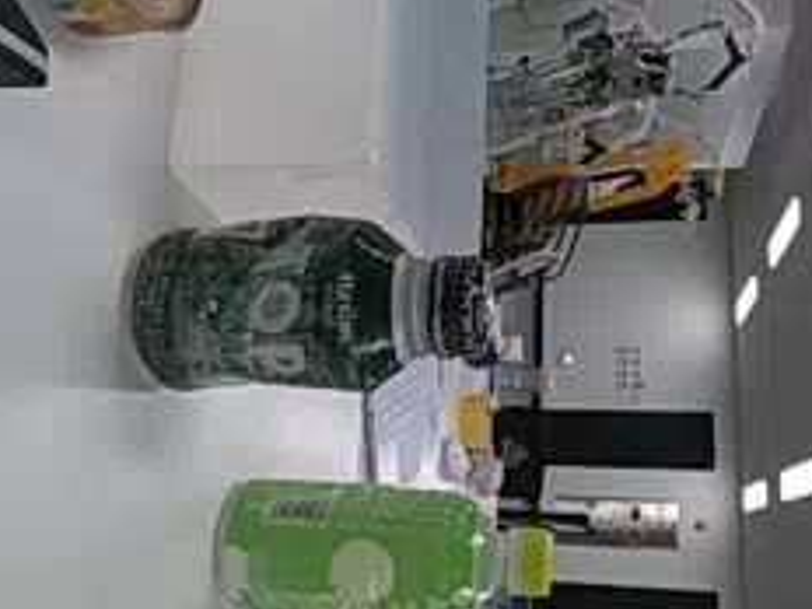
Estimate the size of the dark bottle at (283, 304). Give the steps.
Physical size ≈ 13.7 cm
Edges: (127, 304), (491, 304)
Size in the image = 491 - 127 = 364 px
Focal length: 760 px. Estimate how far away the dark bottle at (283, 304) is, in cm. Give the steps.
Distance = focal length · physical size / size in the image = 760 · 13.7 / 364 = 28.6 cm
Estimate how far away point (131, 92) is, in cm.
28.8
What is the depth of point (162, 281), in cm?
28.7
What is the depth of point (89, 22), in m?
0.247
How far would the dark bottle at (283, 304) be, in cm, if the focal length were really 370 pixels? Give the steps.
Distance = focal length · physical size / size in the image = 370 · 13.7 / 364 = 13.9 cm
